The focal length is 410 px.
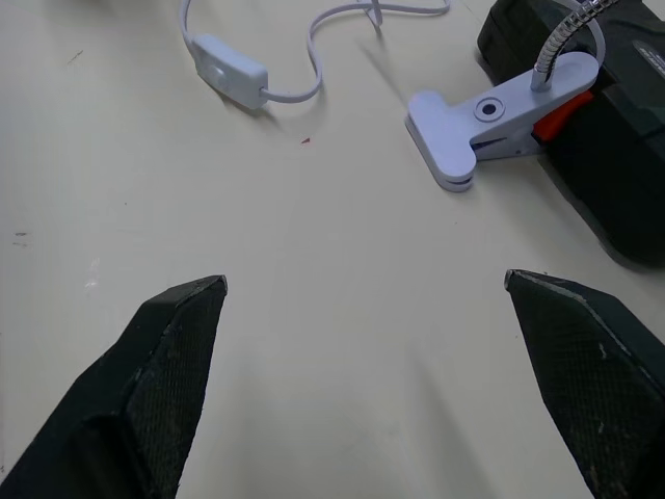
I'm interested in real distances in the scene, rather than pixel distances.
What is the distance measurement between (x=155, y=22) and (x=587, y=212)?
12.95 inches

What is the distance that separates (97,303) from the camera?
0.182 meters

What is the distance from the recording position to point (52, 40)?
10.14 inches

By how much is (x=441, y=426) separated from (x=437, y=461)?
0.048ft

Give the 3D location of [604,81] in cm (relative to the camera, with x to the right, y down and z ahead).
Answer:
(16.5, -10.0, 24.1)

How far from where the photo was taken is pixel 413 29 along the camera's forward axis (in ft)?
1.153

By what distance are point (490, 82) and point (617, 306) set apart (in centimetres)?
31.7

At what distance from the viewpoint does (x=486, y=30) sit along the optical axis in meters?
0.326

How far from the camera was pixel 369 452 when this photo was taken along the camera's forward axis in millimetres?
172

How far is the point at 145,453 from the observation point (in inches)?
2.40

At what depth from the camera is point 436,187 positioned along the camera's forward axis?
26.4 centimetres

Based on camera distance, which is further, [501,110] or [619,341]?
[501,110]

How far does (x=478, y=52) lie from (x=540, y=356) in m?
0.345

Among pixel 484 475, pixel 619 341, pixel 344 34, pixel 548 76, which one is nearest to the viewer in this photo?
pixel 619 341

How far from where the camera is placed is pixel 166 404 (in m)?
0.067

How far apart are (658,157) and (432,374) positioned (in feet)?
0.563

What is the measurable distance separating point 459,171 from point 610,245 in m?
0.117

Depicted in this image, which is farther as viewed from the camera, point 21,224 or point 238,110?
point 238,110

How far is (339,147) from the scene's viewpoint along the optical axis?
0.864 ft

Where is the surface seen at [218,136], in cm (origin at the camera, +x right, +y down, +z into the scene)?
(-6.5, -6.8, 24.6)

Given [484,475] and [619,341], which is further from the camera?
[484,475]

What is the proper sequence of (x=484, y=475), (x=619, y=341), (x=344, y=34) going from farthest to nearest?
1. (x=344, y=34)
2. (x=484, y=475)
3. (x=619, y=341)

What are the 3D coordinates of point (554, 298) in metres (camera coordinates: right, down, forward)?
(0.046, 0.010, 0.082)
